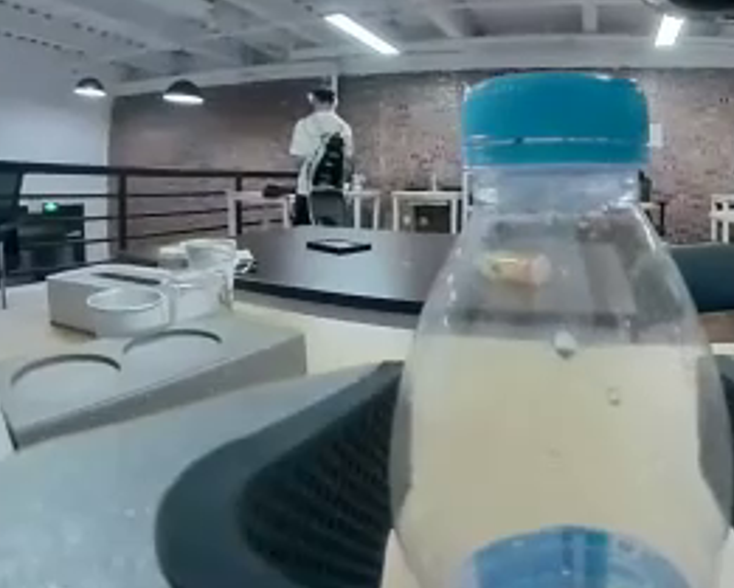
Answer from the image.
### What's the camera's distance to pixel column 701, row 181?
3.74 m

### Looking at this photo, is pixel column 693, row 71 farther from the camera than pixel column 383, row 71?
No

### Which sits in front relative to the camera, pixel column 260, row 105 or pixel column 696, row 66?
Pixel column 696, row 66

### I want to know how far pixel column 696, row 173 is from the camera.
3.75 m

